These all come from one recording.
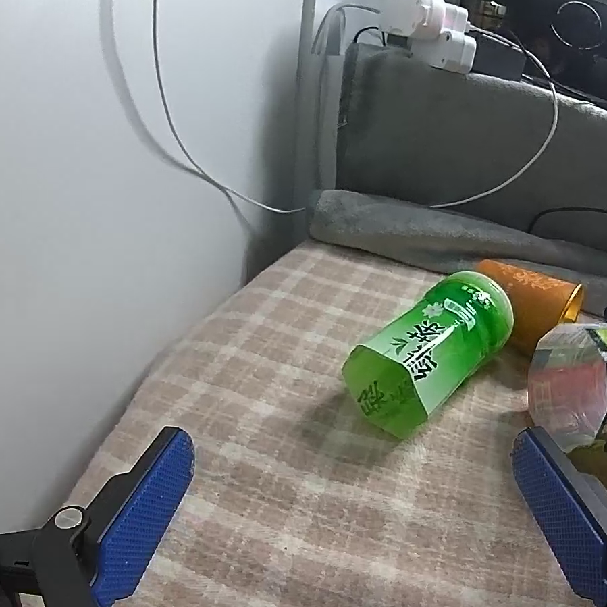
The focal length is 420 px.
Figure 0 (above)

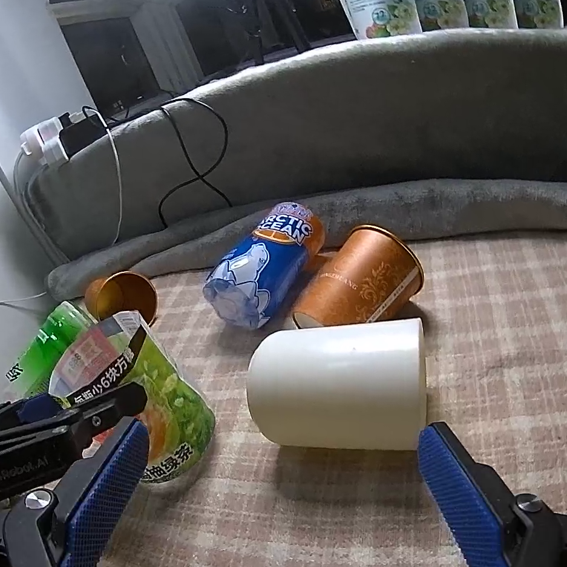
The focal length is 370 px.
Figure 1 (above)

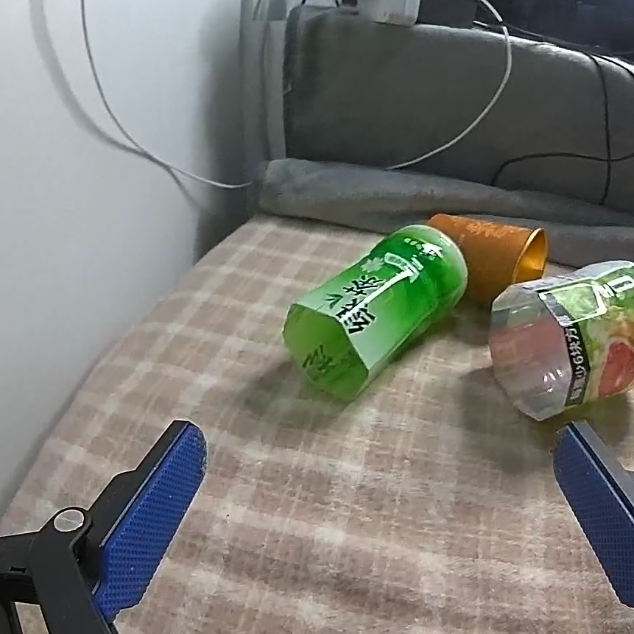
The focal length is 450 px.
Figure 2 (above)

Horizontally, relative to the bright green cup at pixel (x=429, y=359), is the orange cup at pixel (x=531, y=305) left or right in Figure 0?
Right
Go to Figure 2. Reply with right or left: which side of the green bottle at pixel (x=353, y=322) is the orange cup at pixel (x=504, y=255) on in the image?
Right
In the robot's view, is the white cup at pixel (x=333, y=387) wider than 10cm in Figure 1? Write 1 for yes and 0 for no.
0
